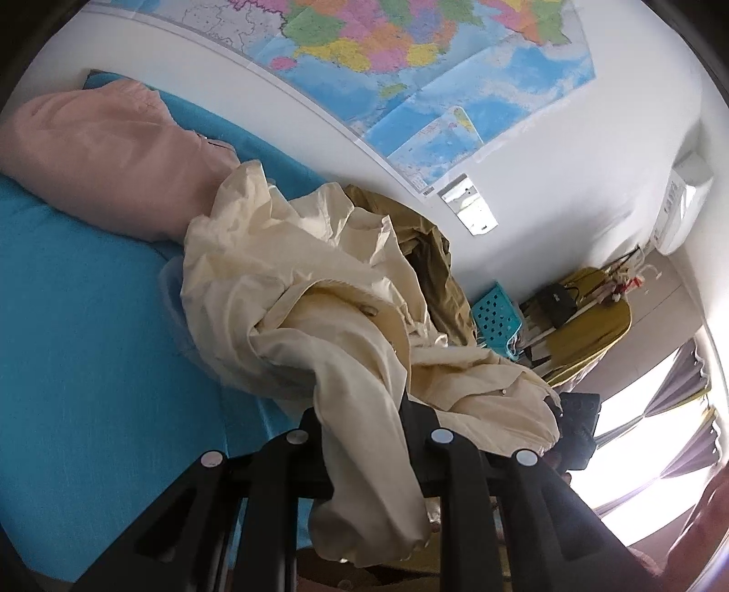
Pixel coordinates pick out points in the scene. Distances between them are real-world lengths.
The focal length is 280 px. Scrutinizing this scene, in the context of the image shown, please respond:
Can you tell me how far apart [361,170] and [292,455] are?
0.487 metres

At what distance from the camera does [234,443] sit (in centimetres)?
17.8

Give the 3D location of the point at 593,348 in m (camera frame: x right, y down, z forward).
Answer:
(0.918, 0.145, 0.840)

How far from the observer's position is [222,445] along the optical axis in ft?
0.555

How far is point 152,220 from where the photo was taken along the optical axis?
0.172 metres

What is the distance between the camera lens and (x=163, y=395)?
5.94 inches

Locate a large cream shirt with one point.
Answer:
(318, 291)

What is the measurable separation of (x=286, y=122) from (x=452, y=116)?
11.29 inches

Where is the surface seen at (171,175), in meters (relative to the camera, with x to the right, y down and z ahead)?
(-0.165, -0.117, 0.179)

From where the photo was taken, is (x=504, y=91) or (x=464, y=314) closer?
(x=504, y=91)

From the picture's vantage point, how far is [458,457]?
2.62 inches

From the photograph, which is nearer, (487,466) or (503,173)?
(487,466)

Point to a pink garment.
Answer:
(100, 154)

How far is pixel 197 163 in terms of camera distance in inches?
8.08

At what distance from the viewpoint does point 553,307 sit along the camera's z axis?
1048 mm

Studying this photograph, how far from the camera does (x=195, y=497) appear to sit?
5.1 cm

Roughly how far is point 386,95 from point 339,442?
47.3 cm

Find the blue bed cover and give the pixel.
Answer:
(91, 328)

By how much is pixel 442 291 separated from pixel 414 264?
0.076 meters

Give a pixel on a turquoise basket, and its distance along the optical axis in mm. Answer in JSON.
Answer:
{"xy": [496, 318], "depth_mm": 940}

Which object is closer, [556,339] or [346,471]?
[346,471]

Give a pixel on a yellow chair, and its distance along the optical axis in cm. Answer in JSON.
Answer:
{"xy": [587, 323], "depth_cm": 89.8}
